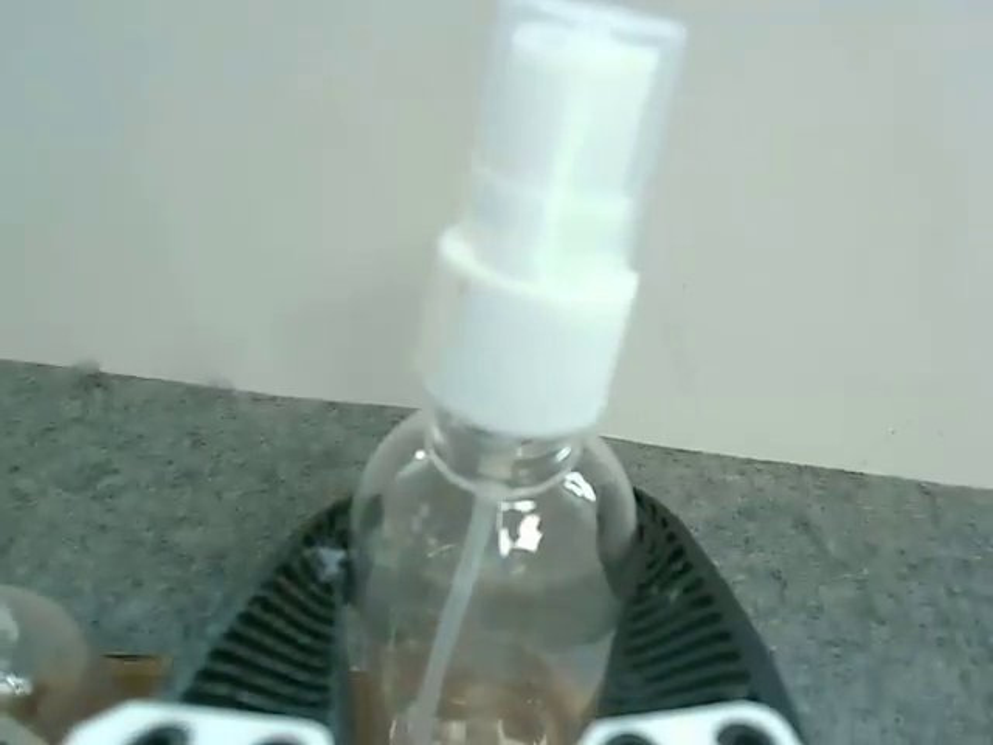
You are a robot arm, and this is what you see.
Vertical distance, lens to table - 20cm.
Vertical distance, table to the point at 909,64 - 15cm.
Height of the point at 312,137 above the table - 11cm.
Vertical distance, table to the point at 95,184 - 9cm.
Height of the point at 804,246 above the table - 9cm.
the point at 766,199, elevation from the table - 11cm.
